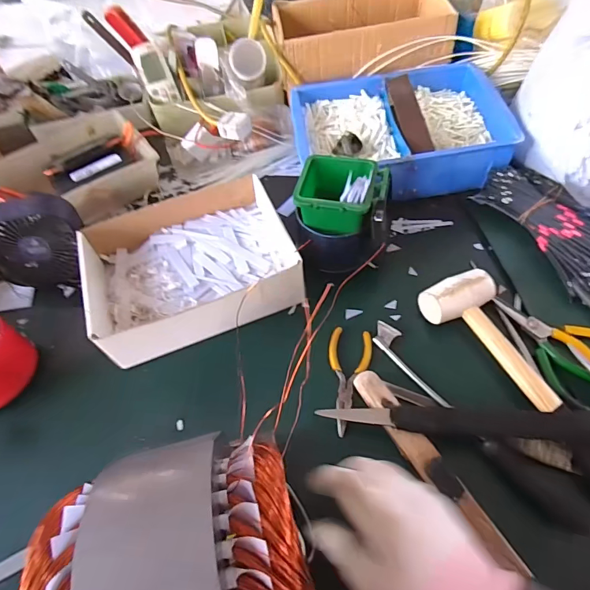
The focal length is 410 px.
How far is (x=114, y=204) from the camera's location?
0.624 metres

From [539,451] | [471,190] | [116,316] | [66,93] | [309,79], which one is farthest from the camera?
[66,93]

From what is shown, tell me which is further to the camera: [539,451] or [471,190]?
[471,190]

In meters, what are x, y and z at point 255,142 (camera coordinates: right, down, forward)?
(-0.065, -0.252, 0.675)

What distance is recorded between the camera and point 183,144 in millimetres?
655

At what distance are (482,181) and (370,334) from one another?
292 millimetres

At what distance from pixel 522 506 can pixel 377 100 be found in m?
0.566

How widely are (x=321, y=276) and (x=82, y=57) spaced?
688mm

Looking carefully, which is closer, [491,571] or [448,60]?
[491,571]

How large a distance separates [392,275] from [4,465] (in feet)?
1.649

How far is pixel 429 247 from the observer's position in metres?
0.561

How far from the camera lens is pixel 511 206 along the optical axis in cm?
55.0

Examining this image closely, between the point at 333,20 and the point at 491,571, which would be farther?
the point at 333,20

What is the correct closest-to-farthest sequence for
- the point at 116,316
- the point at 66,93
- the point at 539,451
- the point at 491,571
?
the point at 491,571 → the point at 539,451 → the point at 116,316 → the point at 66,93

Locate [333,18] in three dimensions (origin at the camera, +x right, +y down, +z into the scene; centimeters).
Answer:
(6.7, -47.6, 70.4)

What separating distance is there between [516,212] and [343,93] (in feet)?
1.053

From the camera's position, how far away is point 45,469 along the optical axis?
462 millimetres

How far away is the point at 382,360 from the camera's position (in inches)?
18.35

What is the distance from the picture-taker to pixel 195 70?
28.07 inches

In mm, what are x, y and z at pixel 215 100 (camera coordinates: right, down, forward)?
(-133, -322, 678)

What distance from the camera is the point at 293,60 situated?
24.96 inches

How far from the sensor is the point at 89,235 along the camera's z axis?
1.702 feet

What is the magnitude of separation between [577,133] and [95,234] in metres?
0.597
